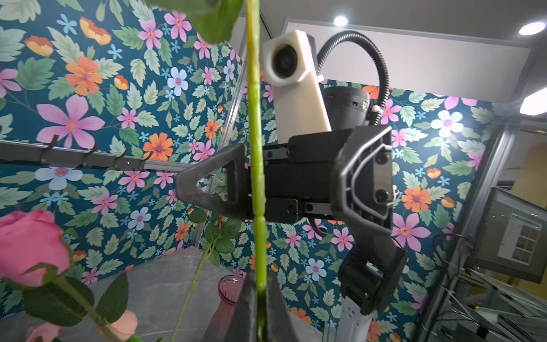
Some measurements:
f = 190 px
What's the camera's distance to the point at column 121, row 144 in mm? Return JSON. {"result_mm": 587}
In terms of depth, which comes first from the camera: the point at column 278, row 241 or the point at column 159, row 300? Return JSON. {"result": "point at column 159, row 300"}
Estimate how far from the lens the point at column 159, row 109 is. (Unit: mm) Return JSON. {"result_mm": 665}
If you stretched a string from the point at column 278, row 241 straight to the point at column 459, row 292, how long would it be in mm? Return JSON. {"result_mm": 663}
